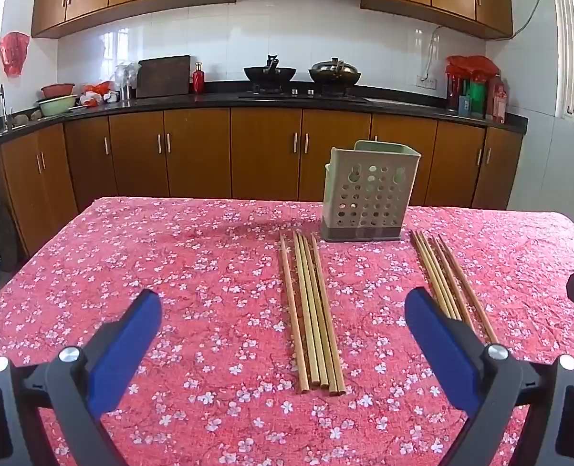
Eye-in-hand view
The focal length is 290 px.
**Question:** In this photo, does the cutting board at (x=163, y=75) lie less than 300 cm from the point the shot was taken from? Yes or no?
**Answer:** yes

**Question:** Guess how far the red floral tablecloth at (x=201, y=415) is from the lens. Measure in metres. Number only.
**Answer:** 0.193

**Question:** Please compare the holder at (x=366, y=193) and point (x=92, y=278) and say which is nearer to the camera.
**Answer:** point (x=92, y=278)

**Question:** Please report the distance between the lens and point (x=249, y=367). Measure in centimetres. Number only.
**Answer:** 24.2

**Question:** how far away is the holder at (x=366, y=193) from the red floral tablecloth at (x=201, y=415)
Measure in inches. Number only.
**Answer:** 13.7

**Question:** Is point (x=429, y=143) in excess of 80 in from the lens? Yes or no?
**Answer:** no

